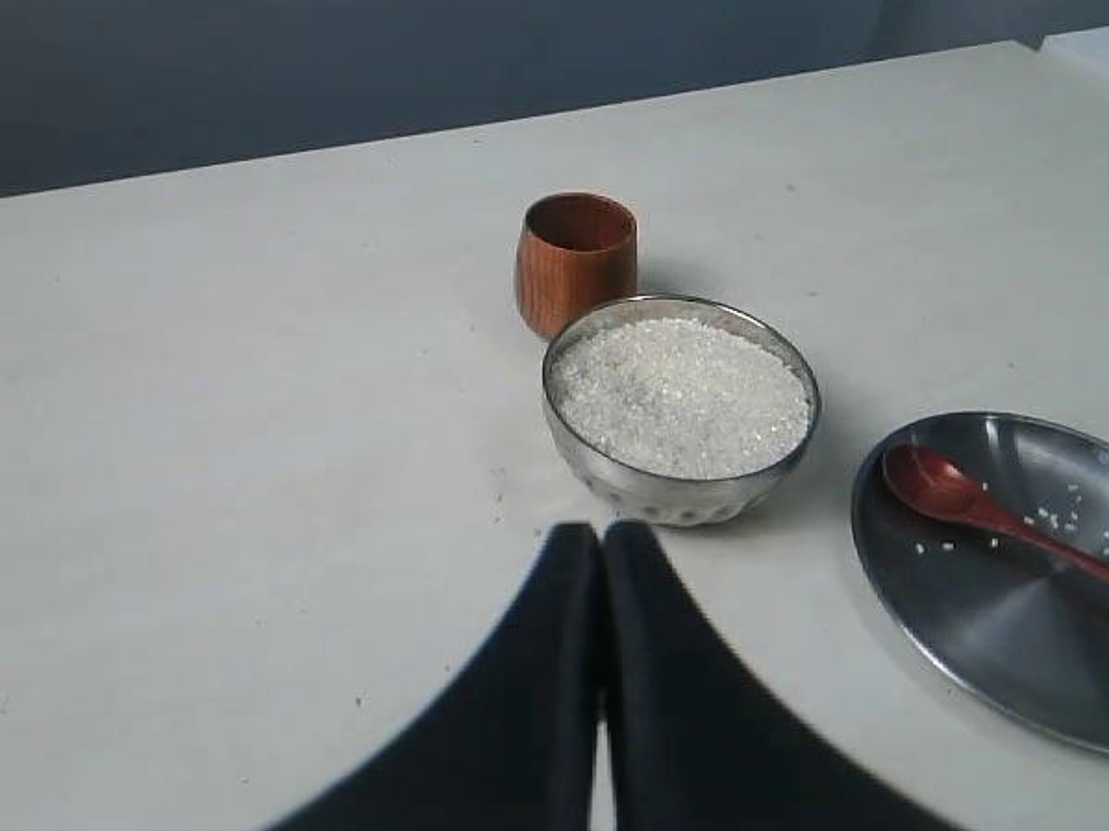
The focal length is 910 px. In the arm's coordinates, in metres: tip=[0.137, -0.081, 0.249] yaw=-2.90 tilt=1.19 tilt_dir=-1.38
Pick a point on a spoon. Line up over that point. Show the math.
Spoon: pixel (922, 478)
Where the gripper would land: below the picture
Offset right in the picture ~ 0.208 m
Offset up in the picture ~ 0.247 m
Picture right, in the arm's axes = (cos(yaw), sin(yaw)) = (cos(-2.90), sin(-2.90)) = (-0.971, -0.239)
Picture up, in the arm's axes = (-sin(yaw), cos(yaw)) = (0.239, -0.971)
Move = offset right * picture right + offset up * picture up = 0.208 * (-0.971, -0.239) + 0.247 * (0.239, -0.971) = (-0.143, -0.290) m
Goal = tip + move = (0.137, -0.081) + (-0.143, -0.290) = (-0.006, -0.371) m
Distance to move = sqrt((-0.143)**2 + (-0.290)**2) = 0.323 m
Lined up before the move (within 0.02 m)? 0.323 >= 0.02, so no
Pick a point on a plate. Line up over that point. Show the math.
Plate: pixel (1022, 630)
Where the gripper would land: below the picture
Offset right in the picture ~ 0.238 m
Offset up in the picture ~ 0.166 m
Picture right, in the arm's axes = (cos(yaw), sin(yaw)) = (cos(-2.90), sin(-2.90)) = (-0.971, -0.239)
Picture up, in the arm's axes = (-sin(yaw), cos(yaw)) = (0.239, -0.971)
Move = offset right * picture right + offset up * picture up = 0.238 * (-0.971, -0.239) + 0.166 * (0.239, -0.971) = (-0.191, -0.218) m
Goal = tip + move = (0.137, -0.081) + (-0.191, -0.218) = (-0.054, -0.299) m
Distance to move = sqrt((-0.191)**2 + (-0.218)**2) = 0.290 m
Lined up before the move (within 0.02 m)? 0.290 >= 0.02, so no
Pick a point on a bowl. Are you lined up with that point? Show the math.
Bowl: pixel (648, 496)
Where the gripper would land: below the picture
Offset right in the picture ~ 0.053 m
Offset up in the picture ~ 0.196 m
Picture right, in the arm's axes = (cos(yaw), sin(yaw)) = (cos(-2.90), sin(-2.90)) = (-0.971, -0.239)
Picture up, in the arm's axes = (-sin(yaw), cos(yaw)) = (0.239, -0.971)
Move = offset right * picture right + offset up * picture up = 0.053 * (-0.971, -0.239) + 0.196 * (0.239, -0.971) = (-0.005, -0.203) m
Goal = tip + move = (0.137, -0.081) + (-0.005, -0.203) = (0.132, -0.284) m
Distance to move = sqrt((-0.005)**2 + (-0.203)**2) = 0.203 m
Lined up (within 0.02 m)? 0.203 >= 0.02, so no
